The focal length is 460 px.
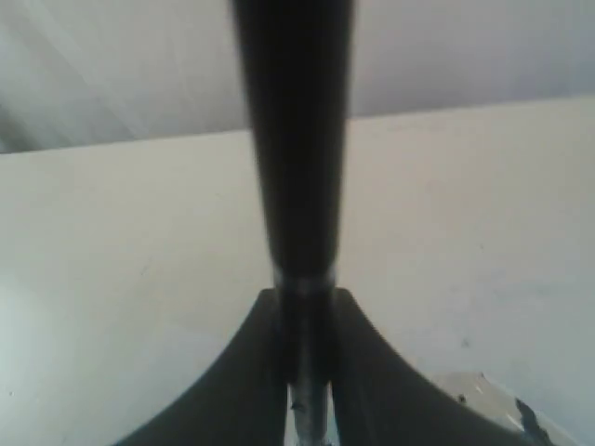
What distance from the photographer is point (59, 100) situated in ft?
3.248

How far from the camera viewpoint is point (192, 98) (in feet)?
2.751

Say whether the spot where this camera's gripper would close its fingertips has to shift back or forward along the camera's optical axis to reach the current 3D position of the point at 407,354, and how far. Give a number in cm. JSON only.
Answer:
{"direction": "forward", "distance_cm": 26.5}

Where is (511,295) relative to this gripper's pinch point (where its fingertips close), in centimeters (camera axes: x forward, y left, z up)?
(26.5, -17.7, -4.3)

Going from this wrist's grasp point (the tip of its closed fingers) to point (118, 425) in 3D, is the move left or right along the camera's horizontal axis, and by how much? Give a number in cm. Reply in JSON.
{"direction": "left", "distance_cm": 17.5}

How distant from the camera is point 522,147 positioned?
19.19 inches

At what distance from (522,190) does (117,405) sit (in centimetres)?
45.6

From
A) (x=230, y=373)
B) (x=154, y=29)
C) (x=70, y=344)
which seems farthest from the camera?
(x=154, y=29)

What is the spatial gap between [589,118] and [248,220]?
39.2 centimetres

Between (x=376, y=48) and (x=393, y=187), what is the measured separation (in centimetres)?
21.8

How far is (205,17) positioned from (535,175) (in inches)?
19.67

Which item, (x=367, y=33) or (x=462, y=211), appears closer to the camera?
(x=462, y=211)

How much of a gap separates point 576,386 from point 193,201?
486 mm

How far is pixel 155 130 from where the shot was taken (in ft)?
3.166

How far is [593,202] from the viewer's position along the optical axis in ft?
1.358

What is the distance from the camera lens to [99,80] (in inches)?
34.95

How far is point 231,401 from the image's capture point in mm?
71

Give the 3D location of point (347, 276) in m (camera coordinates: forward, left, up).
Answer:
(0.461, -0.051, -0.074)

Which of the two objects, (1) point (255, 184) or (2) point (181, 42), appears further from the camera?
(2) point (181, 42)

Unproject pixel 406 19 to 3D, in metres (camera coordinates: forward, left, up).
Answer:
(0.575, -0.137, 0.229)

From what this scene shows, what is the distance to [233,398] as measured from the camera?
0.073m

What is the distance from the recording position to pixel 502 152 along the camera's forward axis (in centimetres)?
49.3

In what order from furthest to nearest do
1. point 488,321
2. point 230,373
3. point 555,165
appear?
point 555,165 → point 488,321 → point 230,373

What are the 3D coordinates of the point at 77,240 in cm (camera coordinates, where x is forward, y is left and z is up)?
(69.1, 32.8, -5.6)

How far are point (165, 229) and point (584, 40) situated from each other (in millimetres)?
563

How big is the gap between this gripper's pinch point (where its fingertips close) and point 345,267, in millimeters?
354

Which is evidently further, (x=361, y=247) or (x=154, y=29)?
(x=154, y=29)
